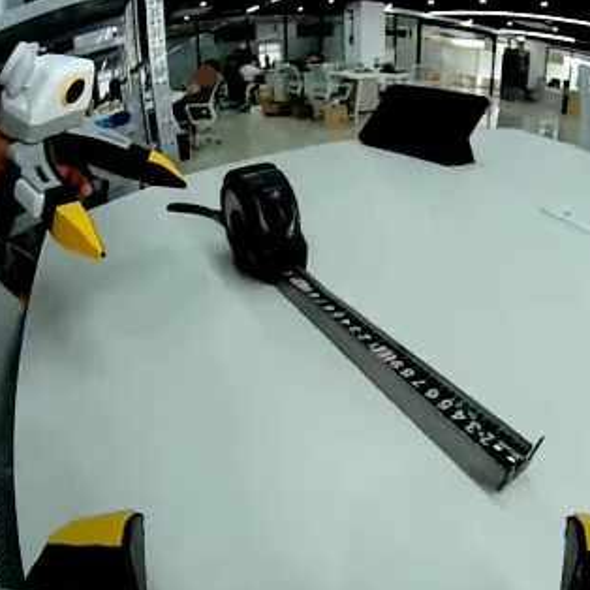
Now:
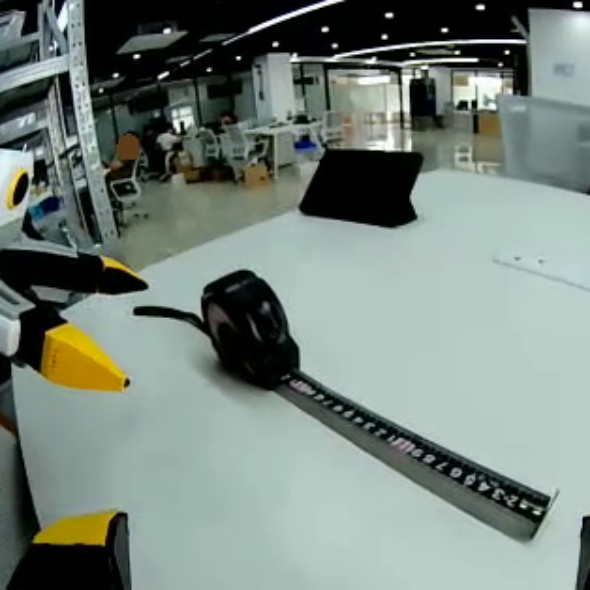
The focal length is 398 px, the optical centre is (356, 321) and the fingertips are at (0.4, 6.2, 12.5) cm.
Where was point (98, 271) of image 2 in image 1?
[143, 163]
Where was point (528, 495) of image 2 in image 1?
[508, 436]
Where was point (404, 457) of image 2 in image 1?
[382, 367]
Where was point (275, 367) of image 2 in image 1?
[278, 260]
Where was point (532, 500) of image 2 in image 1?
[511, 443]
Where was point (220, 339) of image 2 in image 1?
[233, 229]
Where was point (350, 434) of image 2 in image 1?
[335, 337]
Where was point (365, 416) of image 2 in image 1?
[354, 319]
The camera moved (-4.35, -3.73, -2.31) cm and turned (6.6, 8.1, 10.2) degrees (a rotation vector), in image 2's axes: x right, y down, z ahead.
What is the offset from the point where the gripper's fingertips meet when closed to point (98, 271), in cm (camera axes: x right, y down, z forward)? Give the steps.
In image 1: (143, 163)
Lens distortion: too large to triangulate
Depth ≈ 26.1 cm
Right of the camera ≈ -20.1 cm
Down from the camera ≈ -3.9 cm
From the fingertips = (right, down, depth) - fingertips = (-20.1, -3.9, 26.1) - (0.4, 6.2, 12.5) = (-20.5, -10.1, 13.6) cm
If I closed now, would that point be between the fingertips? no
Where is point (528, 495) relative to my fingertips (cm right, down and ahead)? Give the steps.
In image 1: (508, 436)
Lens distortion: too large to triangulate
Depth ≈ 21.0 cm
Right of the camera ≈ 10.5 cm
Down from the camera ≈ 10.6 cm
From the fingertips = (right, down, depth) - fingertips = (10.5, 10.6, 21.0) - (0.4, 6.2, 12.5) = (10.1, 4.4, 8.5) cm
If I closed now, would that point be between the fingertips? no
